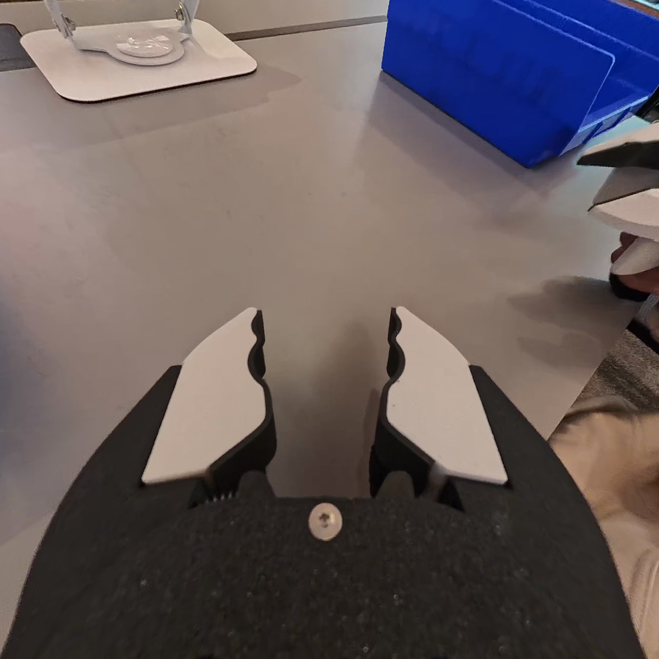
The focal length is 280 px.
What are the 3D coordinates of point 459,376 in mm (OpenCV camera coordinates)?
(40, 14, 86)

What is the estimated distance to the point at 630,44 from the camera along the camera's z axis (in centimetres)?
33.9

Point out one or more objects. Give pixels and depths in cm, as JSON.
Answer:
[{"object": "grey table", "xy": [285, 199], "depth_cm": 25.0}]

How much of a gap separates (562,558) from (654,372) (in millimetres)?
1675

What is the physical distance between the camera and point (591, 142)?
0.381 metres

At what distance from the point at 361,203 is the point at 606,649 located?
27.7 cm

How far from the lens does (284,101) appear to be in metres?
0.330

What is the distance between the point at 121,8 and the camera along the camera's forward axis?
1.280 ft

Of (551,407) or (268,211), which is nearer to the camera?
(551,407)

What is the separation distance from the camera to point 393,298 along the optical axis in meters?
0.213

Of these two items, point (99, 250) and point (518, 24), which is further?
point (518, 24)

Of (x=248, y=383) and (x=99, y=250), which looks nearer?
(x=248, y=383)

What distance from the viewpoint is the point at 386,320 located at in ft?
0.666

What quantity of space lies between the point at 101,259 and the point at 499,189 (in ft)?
1.232

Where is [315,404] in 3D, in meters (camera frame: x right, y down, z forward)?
(-0.008, 0.045, 0.168)

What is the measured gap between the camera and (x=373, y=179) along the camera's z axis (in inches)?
11.05

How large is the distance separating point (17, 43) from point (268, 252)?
416 millimetres

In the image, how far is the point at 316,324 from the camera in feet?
0.637
